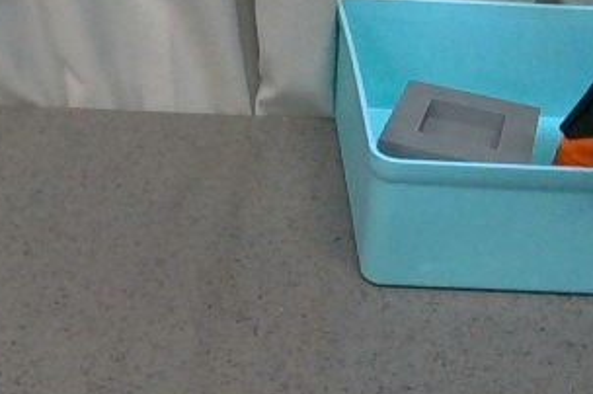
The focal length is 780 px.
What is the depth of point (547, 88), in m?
0.658
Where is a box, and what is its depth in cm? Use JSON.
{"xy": [443, 225], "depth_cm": 45.2}
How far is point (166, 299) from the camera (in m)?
0.477
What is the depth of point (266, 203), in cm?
56.2
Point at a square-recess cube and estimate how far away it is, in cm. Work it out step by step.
Location: (451, 123)
Opposite edges: (392, 116), (533, 144)
Size in pixels = √((533 − 392)² + (144 − 116)²) = 144 px
Real size ≈ 8.9 cm
Depth = focal length × real size / size in pixels = 780 × 8.9 / 144 = 48.2 cm
